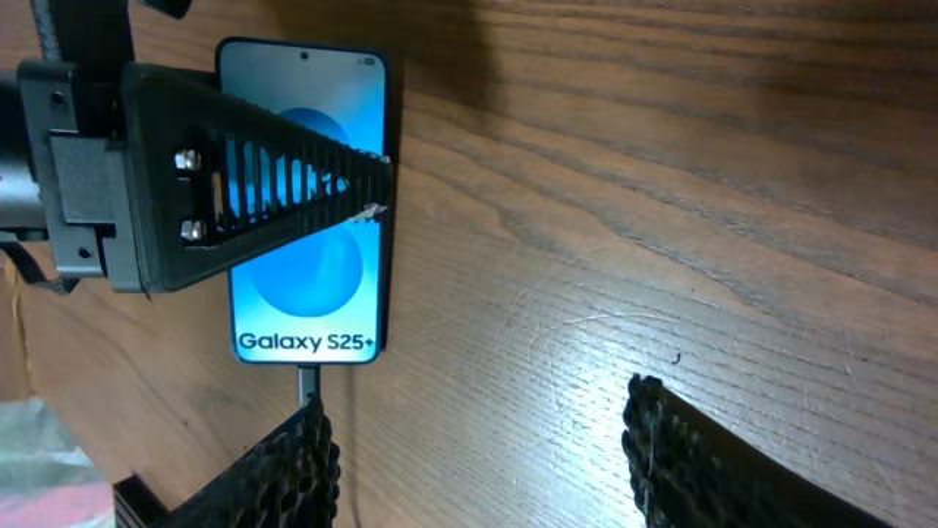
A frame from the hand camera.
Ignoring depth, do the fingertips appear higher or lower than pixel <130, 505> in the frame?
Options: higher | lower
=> higher
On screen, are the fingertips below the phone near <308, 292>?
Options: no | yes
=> yes
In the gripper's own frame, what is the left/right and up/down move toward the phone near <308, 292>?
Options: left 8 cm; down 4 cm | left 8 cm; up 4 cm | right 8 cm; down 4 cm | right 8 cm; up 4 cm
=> left 8 cm; down 4 cm
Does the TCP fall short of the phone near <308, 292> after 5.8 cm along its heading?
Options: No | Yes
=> Yes
